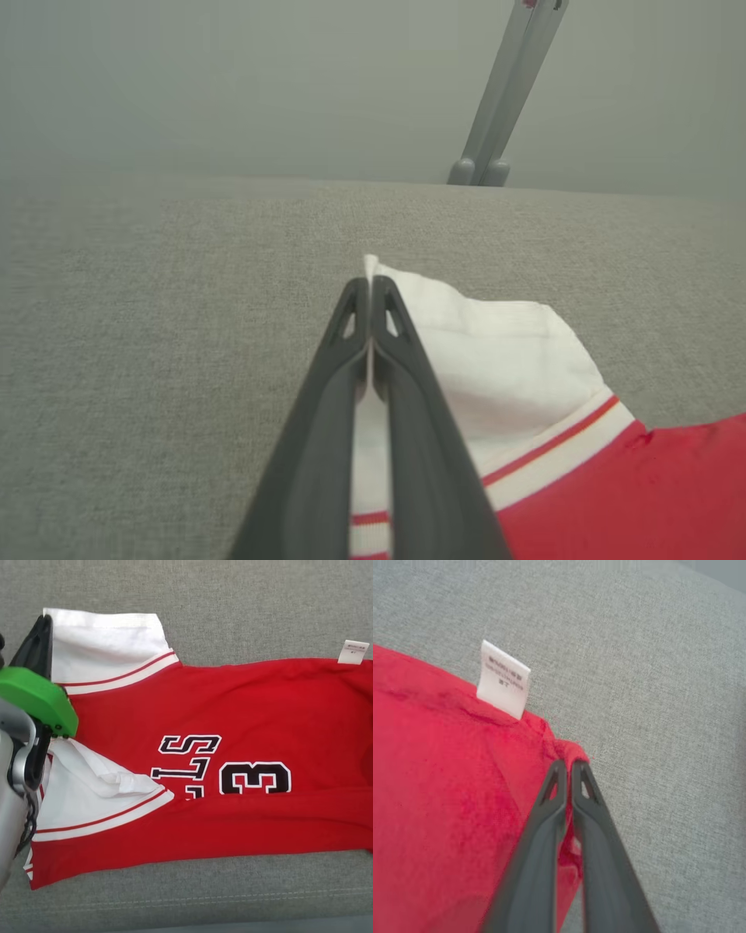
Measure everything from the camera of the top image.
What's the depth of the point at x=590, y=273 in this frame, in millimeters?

Approx. 268 millimeters

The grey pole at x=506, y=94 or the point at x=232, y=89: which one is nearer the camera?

The point at x=232, y=89

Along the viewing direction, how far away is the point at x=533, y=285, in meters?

Approx. 0.250 meters

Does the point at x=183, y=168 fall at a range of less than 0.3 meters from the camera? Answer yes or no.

No

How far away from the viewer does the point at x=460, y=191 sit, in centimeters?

Approx. 35.2 centimeters

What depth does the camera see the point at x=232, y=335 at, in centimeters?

Approx. 19.0 centimeters

